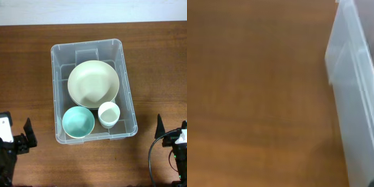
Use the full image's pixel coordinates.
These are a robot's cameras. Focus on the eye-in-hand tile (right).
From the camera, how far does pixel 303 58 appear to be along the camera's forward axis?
44.8 centimetres

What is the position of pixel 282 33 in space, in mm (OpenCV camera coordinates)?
(3, -112, 479)

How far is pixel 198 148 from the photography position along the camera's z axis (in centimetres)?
32.3

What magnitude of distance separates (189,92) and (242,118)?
94mm

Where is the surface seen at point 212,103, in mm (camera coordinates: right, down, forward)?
(-103, 15, 367)

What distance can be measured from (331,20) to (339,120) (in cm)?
23.3

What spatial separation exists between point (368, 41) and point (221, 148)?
299 millimetres

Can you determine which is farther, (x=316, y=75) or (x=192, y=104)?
(x=316, y=75)

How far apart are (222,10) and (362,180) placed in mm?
396

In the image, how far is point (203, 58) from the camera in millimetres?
417

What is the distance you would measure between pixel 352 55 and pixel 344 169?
14.9cm

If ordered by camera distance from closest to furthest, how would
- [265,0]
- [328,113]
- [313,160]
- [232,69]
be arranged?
[313,160] < [328,113] < [232,69] < [265,0]

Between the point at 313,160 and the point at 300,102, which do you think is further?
the point at 300,102

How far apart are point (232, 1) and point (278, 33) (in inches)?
5.13

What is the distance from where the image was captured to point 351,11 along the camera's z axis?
31.1 cm

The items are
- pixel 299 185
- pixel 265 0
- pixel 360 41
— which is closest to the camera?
pixel 360 41

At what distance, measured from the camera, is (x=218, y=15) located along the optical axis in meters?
0.487

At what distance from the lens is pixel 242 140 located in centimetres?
33.9

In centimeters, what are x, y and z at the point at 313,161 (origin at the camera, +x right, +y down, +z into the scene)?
(4.3, 9.1, 33.8)

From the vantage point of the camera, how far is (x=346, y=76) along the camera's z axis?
1.081 ft

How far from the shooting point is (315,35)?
1.596 ft

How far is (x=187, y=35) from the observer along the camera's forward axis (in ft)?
1.454

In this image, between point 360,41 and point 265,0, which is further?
point 265,0
